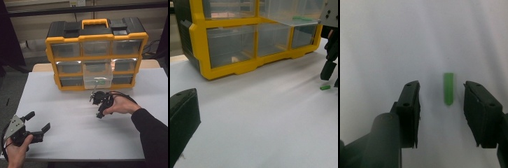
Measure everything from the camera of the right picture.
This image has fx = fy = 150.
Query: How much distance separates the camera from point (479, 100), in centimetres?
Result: 7.4 cm
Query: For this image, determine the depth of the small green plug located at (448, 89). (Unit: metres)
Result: 0.119 m
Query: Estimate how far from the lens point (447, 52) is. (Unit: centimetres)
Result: 12.1 cm
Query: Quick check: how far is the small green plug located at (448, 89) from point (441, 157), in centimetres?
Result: 5.8 cm
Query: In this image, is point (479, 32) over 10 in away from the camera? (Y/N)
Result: N
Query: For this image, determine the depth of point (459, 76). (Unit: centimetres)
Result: 12.1 cm
